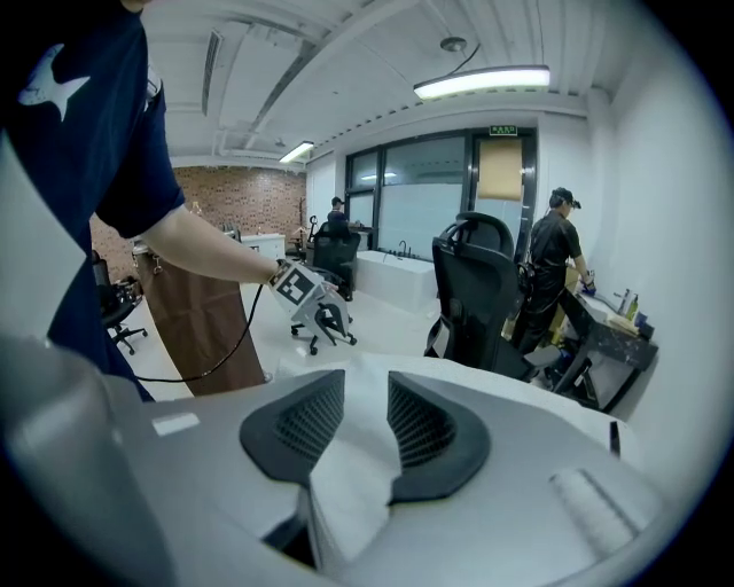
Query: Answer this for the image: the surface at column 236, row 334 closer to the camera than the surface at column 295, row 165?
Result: yes
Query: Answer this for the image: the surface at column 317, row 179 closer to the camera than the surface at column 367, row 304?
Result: no
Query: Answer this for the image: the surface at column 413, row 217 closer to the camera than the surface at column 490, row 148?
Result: no
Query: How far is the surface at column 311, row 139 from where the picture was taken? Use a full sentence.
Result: The image puts the surface at column 311, row 139 at a depth of 287 centimetres.
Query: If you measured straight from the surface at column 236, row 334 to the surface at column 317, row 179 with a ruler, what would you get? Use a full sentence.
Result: From the surface at column 236, row 334 to the surface at column 317, row 179 it is 418 centimetres.
